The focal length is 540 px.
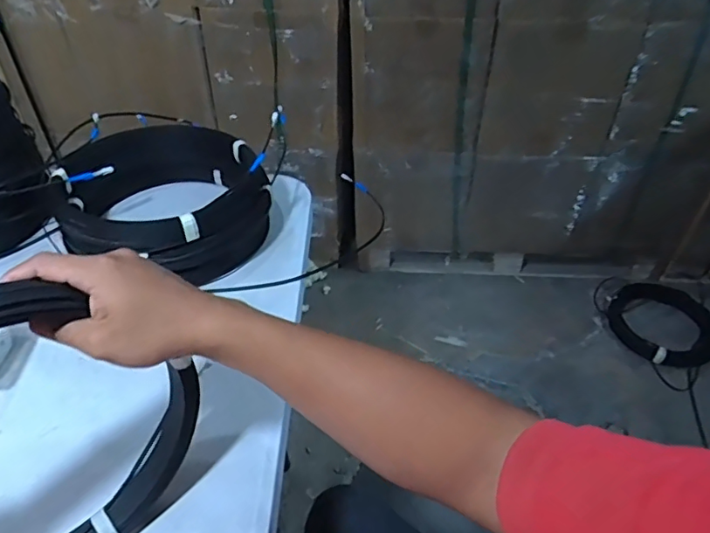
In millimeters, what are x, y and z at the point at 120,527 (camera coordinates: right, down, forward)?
(-210, 234, 482)

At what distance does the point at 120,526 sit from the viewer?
1.582 feet

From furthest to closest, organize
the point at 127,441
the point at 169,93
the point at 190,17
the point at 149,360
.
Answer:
the point at 169,93 → the point at 190,17 → the point at 127,441 → the point at 149,360

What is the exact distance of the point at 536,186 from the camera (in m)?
1.537

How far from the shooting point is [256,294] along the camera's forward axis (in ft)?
2.385

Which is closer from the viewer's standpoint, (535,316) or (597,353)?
(597,353)

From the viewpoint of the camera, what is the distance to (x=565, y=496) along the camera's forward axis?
31.4 cm

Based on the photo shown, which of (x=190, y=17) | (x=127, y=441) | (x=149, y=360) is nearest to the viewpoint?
(x=149, y=360)

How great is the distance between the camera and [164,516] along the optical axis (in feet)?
1.660

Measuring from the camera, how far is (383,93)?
53.31 inches

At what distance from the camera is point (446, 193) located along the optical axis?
154.9 centimetres

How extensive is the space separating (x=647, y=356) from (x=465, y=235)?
606 millimetres

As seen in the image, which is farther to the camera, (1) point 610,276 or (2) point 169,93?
(1) point 610,276

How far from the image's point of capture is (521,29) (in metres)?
1.201

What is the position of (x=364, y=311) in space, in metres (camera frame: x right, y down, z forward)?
(0.031, 0.144, 1.724)

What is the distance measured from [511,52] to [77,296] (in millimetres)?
1152

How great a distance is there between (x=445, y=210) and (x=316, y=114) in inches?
18.57

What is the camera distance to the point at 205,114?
1.424 meters

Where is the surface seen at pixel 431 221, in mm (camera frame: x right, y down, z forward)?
(234, -137, 1626)

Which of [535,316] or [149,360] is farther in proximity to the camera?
[535,316]

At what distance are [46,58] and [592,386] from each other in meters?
1.655

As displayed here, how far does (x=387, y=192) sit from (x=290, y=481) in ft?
2.683

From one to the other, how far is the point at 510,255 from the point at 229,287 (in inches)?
46.94
